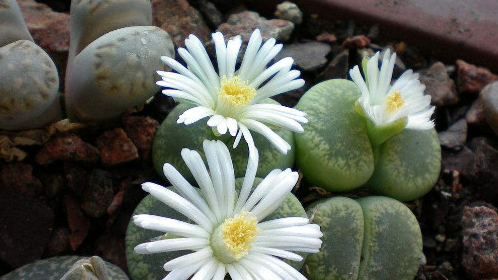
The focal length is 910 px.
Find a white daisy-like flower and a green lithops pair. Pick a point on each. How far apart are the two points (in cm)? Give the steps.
White daisy-like flower: at (229, 237), depth ≈ 14.3 cm
Green lithops pair: at (364, 248), depth ≈ 16.4 cm
Difference in the image plane ≈ 2.3 cm
Depth difference = 16.4 - 14.3 = 2.1 cm
Total distance = sqrt(difference in the image plane^2 + depth difference^2) = sqrt(2.3^2 + 2.1^2) = 3.1 cm
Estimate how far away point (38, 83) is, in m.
0.144
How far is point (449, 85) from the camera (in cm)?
19.3
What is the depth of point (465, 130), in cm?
19.0
